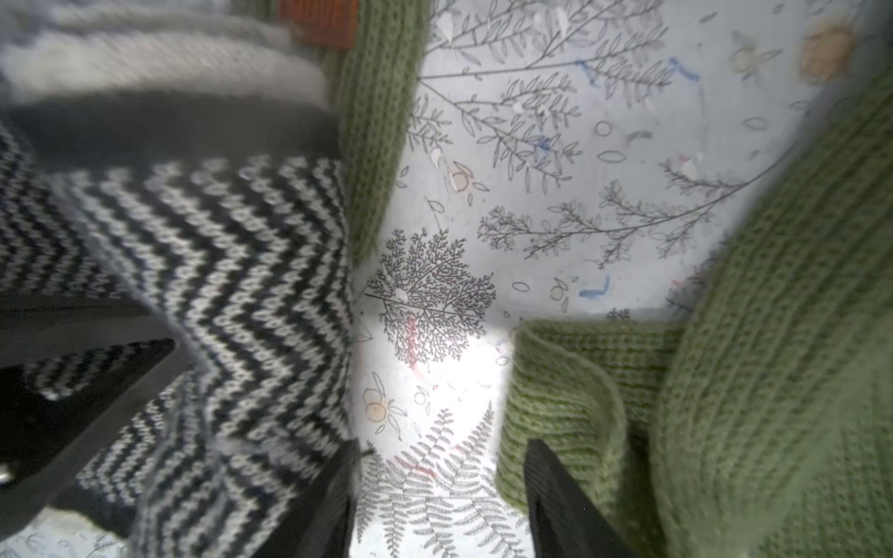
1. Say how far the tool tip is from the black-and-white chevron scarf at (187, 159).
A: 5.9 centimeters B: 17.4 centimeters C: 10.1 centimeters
C
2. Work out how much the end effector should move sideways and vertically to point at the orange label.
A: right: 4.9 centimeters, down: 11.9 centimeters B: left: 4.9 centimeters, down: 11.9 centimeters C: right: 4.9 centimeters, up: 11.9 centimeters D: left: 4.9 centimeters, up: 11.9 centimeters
D
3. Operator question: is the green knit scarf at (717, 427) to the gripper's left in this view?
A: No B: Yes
A
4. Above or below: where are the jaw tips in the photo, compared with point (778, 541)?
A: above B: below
A
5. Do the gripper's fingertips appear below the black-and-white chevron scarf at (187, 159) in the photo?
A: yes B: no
A
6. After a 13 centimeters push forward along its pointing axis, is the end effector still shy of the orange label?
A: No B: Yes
A
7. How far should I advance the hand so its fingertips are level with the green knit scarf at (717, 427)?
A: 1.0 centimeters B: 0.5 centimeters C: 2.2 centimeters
C
